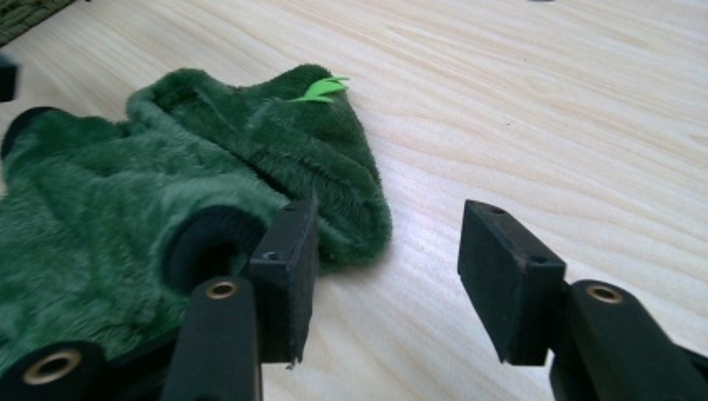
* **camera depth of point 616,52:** 21.4 centimeters.
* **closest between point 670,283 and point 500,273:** Point 500,273.
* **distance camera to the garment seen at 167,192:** 13.2 centimeters.
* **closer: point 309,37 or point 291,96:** Point 291,96.
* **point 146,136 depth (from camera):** 17.0 centimeters.
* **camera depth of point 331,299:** 16.2 centimeters.
